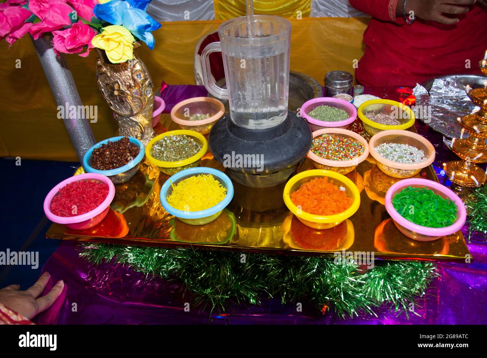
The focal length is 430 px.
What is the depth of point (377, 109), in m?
0.856
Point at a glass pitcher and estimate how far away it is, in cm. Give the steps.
Location: (253, 70)
Opposite edges: (254, 16), (256, 128)
Size in the image = sqrt((256 - 254)^2 + (128 - 16)^2) = 112 px
Real size: about 16.8 cm
Depth = focal length * real size / size in the image = 430 * 16.8 / 112 = 64.5 cm
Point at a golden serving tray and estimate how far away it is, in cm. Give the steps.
Location: (262, 221)
Opposite edges: (54, 224), (460, 233)
Size in the image = sqrt((460 - 54)^2 + (233 - 224)^2) = 406 px
Real size: about 63.1 cm
Depth = focal length * real size / size in the image = 430 * 63.1 / 406 = 66.8 cm
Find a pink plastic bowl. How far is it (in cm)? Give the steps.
Location: (420, 229)
Opposite edges: (384, 199), (464, 223)
Size in the image = sqrt((464 - 384)^2 + (223 - 199)^2) = 84 px
Real size: about 12.0 cm
Depth = focal length * real size / size in the image = 430 * 12.0 / 84 = 61.4 cm
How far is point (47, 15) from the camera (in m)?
0.652
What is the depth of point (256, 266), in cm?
72.0
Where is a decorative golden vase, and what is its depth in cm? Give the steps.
Location: (127, 94)
Opposite edges: (103, 50), (147, 143)
Size in the image = sqrt((147 - 103)^2 + (143 - 50)^2) = 103 px
Real size: about 18.2 cm
Depth = focal length * real size / size in the image = 430 * 18.2 / 103 = 76.0 cm
